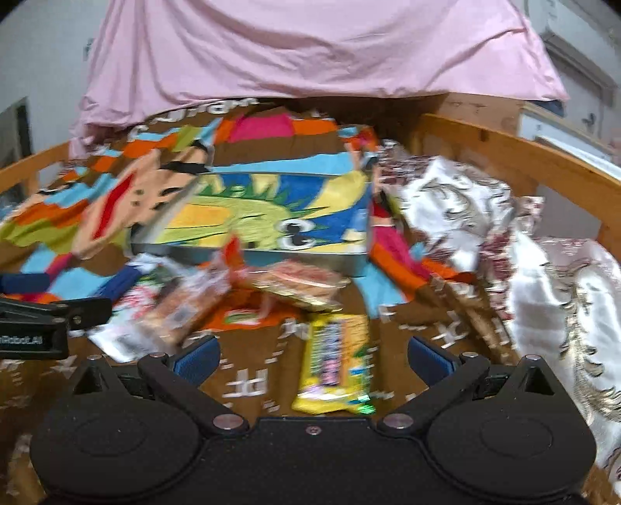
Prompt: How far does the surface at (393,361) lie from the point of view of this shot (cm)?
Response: 22.3

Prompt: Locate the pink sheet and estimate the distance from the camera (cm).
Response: (310,51), 59.0 centimetres

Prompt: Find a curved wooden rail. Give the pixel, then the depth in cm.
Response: (504,155), 37.6 centimetres

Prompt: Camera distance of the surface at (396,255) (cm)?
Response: 36.3

